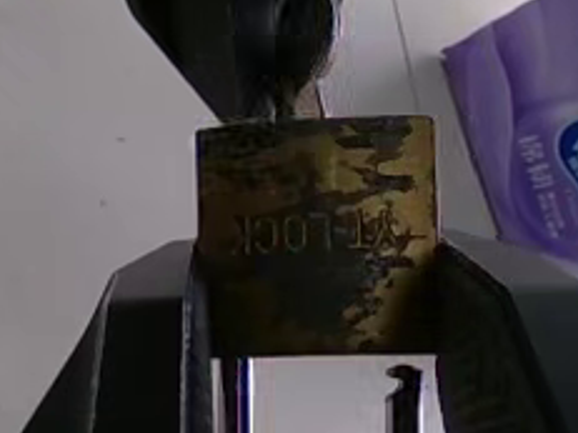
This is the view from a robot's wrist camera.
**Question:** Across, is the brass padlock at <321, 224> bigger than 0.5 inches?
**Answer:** Yes

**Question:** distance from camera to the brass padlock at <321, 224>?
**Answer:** About 9.5 centimeters

